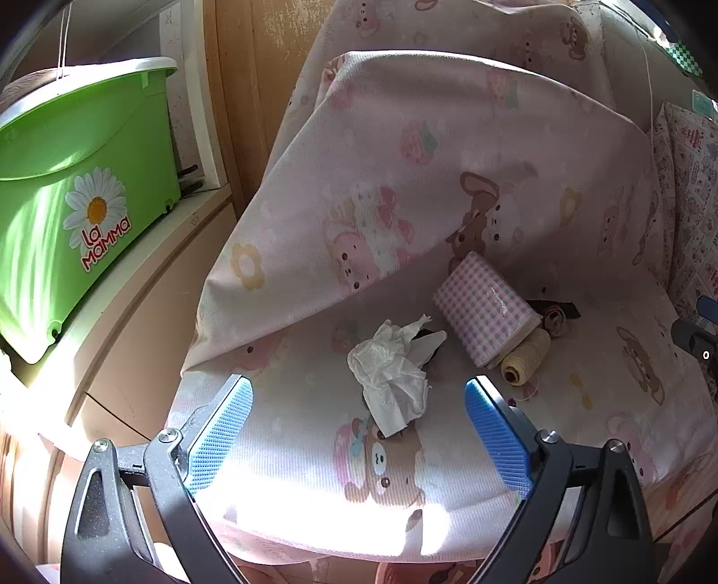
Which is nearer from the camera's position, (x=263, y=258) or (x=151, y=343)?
(x=263, y=258)

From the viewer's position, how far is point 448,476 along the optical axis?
0.128m

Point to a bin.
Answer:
[67, 189]

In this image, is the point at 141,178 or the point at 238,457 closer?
the point at 238,457

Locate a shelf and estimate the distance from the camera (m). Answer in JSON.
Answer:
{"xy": [145, 284], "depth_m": 0.282}

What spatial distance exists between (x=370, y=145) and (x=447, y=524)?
0.231 metres

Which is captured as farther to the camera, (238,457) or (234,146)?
(234,146)

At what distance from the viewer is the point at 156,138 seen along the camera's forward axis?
289mm

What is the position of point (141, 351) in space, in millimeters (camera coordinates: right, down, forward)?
(-282, 68, 274)

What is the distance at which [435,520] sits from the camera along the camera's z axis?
0.109 m

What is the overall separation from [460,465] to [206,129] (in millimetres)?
546

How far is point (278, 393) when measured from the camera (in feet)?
0.568

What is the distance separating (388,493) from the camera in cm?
12.4

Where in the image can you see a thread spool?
[525,357]

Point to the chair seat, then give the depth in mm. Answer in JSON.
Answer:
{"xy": [449, 472], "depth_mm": 130}

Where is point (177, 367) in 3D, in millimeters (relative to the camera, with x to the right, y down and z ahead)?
(-274, 102, 348)

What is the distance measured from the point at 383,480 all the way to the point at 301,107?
0.344 metres

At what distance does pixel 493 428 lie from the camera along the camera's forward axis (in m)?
0.086

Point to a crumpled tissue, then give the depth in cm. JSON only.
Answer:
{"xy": [395, 373], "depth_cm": 16.0}

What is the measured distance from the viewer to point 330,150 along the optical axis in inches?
6.19

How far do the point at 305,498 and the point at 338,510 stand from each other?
0.063ft

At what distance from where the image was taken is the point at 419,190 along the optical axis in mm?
174

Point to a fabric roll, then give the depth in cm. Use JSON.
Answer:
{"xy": [487, 310], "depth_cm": 17.0}
